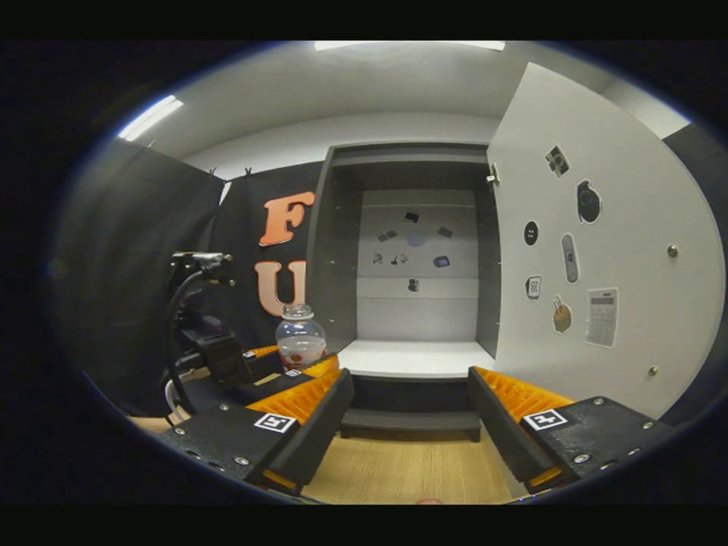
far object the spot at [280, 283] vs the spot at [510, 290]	the spot at [280, 283]
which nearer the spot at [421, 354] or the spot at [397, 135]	the spot at [421, 354]
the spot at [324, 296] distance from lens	53.5 centimeters
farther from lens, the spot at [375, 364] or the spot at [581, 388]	the spot at [375, 364]
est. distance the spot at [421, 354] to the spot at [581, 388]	48.4 centimeters
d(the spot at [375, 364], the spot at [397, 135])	175.8 centimeters
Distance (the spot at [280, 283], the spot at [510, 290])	94.9 centimeters
